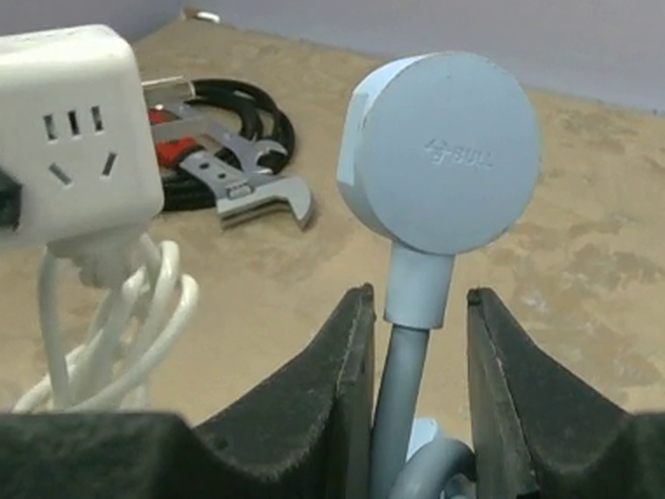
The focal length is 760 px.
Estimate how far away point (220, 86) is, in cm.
68.3
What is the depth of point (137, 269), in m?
0.25
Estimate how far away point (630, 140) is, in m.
0.61
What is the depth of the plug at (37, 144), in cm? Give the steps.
True size ≈ 6.0 cm
Opposite edges: (20, 35), (53, 243)
Size in the image = sqrt((53 - 20)^2 + (243 - 35)^2) = 211 px
Depth = focal length * true size / size in the image = 760 * 6.0 / 211 = 21.6 cm
